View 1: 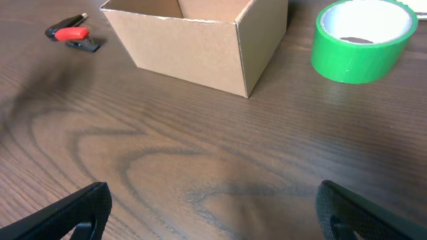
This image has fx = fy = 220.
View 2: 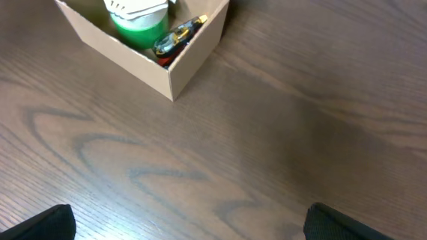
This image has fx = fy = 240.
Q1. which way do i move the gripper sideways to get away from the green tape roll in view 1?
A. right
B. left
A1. B

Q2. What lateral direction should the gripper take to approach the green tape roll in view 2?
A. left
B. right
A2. A

